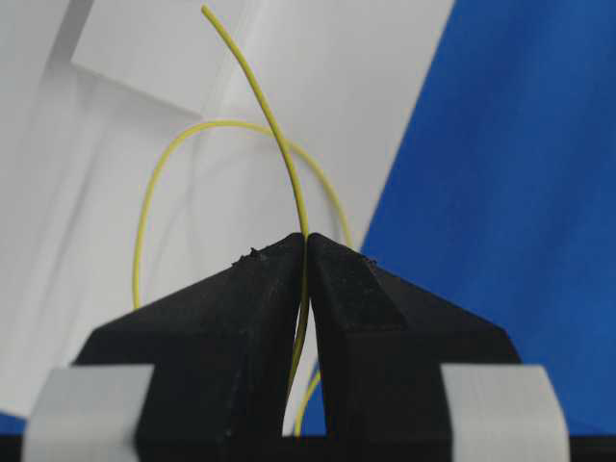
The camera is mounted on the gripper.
Question: Nearer to camera: the point at <124, 68>, or the point at <523, 73>?
Answer: the point at <124, 68>

Question: The point at <216, 376> nearer to the lens than the point at <347, 22>?
Answer: yes

Question: Tell me the distance from the viewpoint to the point at <26, 390>.
Answer: 26.1 centimeters

Question: Could you estimate how far the point at <440, 278> is from the camera?
Answer: 30.3 centimeters

Question: Looking at this photo, what's the depth of the point at <485, 316>?
Answer: 30.8 centimeters

Question: how far the point at <347, 22> from the point at <124, 68>
Answer: 10.1 centimeters

Question: If you measured straight from the point at <216, 376> to the point at <485, 316> with a ruler, what would you get?
Answer: 26.3 centimeters

